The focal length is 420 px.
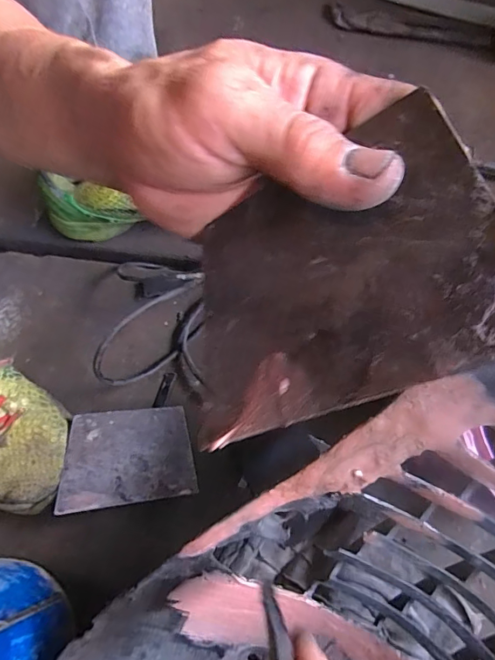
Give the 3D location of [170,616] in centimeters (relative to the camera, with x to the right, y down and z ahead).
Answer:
(-4.4, 18.0, 28.6)

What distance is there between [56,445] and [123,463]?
0.06 metres

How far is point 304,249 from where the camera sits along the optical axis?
14.2 centimetres

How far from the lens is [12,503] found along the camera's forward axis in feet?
1.44

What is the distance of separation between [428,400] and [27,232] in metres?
0.54

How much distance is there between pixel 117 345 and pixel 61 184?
0.575ft

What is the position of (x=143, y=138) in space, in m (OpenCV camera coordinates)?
(-0.030, -0.060, 0.138)

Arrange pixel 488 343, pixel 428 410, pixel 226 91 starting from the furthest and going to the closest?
pixel 428 410
pixel 226 91
pixel 488 343

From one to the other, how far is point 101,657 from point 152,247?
15.22 inches

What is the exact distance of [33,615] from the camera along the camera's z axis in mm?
380

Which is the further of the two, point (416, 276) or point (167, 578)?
point (167, 578)

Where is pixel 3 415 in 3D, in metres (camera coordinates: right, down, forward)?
(-0.214, 0.077, 0.439)

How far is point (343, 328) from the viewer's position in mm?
126

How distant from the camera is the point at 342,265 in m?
0.13

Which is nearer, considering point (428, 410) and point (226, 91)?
point (226, 91)

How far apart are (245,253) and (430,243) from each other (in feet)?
0.24

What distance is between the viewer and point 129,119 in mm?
138

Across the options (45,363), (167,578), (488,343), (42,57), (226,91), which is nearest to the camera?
(488,343)

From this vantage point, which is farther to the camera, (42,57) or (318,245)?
(42,57)

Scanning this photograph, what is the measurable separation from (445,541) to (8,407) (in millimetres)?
391

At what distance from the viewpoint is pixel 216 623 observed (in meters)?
0.30

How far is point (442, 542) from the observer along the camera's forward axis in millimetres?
213

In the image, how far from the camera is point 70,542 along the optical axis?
1.476 ft
